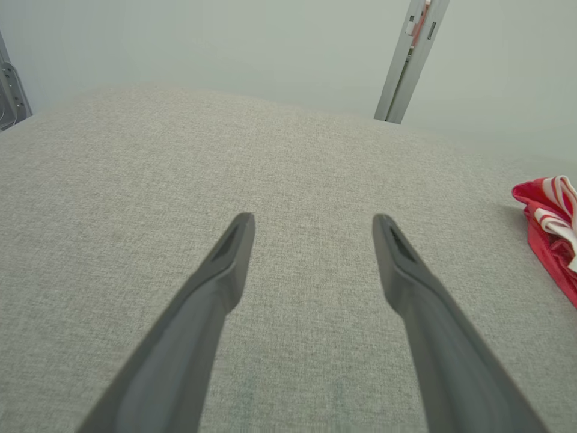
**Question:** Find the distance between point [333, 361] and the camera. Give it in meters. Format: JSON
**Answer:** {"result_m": 0.174}

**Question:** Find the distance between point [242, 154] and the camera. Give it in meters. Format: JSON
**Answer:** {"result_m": 0.305}

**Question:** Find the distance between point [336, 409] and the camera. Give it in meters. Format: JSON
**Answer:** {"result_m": 0.159}

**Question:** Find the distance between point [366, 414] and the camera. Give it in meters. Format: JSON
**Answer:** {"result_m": 0.159}

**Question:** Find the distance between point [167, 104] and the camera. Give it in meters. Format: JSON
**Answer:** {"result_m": 0.383}

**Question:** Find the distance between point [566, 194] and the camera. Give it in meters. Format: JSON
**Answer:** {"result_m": 0.233}

